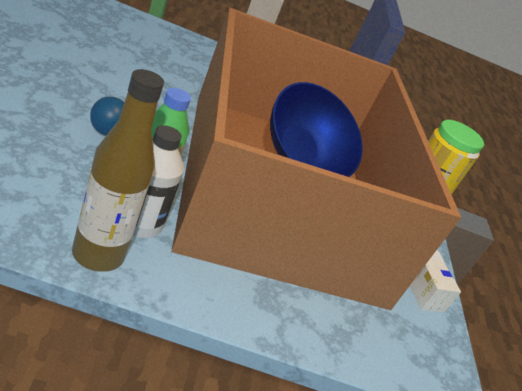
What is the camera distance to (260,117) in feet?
3.401

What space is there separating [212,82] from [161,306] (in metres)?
0.347

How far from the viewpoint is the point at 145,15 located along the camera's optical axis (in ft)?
3.954

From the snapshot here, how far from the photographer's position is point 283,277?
2.399 feet

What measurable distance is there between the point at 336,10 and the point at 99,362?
12.520 ft

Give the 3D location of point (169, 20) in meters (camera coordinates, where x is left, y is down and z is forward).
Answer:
(0.522, -0.996, 3.311)

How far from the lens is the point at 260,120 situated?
1.034 metres

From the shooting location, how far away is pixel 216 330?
0.638m

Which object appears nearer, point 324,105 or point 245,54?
point 324,105

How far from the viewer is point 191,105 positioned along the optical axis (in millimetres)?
991

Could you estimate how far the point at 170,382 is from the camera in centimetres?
152.8

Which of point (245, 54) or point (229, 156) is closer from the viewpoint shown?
point (229, 156)

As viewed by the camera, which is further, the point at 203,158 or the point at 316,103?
the point at 316,103

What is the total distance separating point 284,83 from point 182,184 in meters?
0.294

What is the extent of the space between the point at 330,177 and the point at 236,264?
169 millimetres

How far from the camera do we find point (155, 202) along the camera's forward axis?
673 millimetres

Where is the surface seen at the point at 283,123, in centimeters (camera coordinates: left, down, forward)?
(-3.3, -10.8, 86.6)
